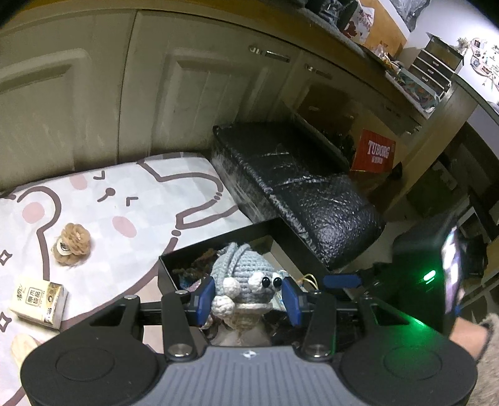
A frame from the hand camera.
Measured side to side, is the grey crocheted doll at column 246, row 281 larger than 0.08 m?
No.
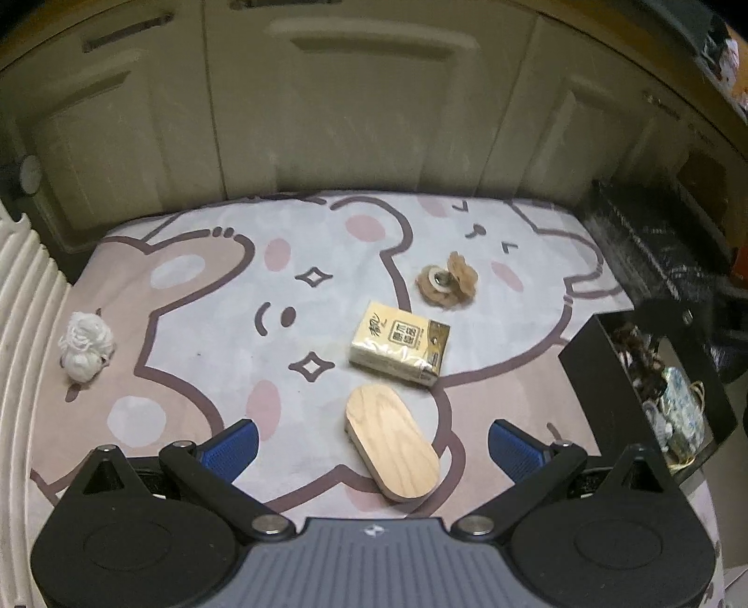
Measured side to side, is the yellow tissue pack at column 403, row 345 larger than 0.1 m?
No.
